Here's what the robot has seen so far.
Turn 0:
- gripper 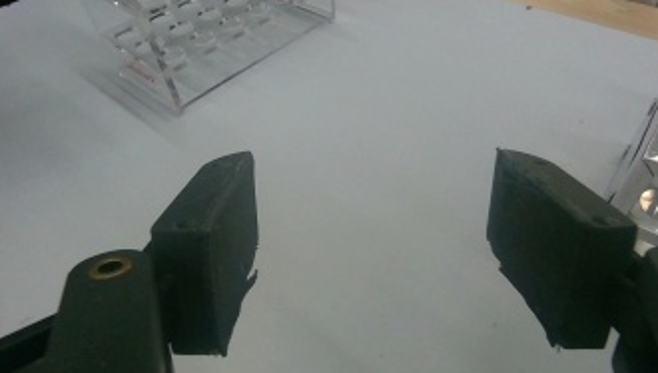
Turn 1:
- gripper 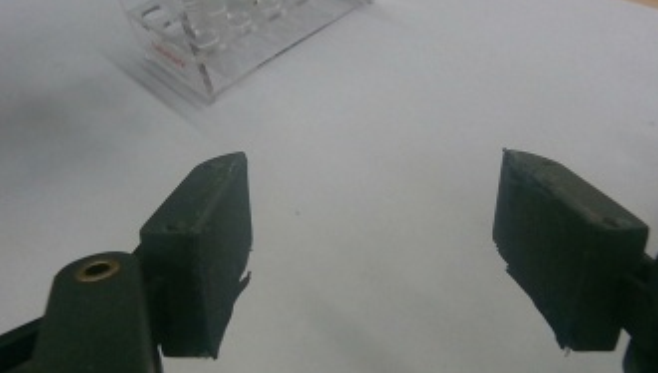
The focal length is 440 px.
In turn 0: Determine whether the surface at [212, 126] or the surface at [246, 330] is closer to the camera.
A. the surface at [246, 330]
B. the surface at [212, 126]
A
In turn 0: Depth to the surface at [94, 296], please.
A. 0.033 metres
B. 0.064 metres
B
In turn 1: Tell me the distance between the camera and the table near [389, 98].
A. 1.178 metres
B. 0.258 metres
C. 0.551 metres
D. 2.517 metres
B
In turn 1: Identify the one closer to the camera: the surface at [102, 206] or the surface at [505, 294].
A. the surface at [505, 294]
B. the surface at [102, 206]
A
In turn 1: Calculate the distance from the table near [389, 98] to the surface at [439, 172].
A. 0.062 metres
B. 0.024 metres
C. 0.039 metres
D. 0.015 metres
A
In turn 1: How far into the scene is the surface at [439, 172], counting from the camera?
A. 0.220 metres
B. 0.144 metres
A
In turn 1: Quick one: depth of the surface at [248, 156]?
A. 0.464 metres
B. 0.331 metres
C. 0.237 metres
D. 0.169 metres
C
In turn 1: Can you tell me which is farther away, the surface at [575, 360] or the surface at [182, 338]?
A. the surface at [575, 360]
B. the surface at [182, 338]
A
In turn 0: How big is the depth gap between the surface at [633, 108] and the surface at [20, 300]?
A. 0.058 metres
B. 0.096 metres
A
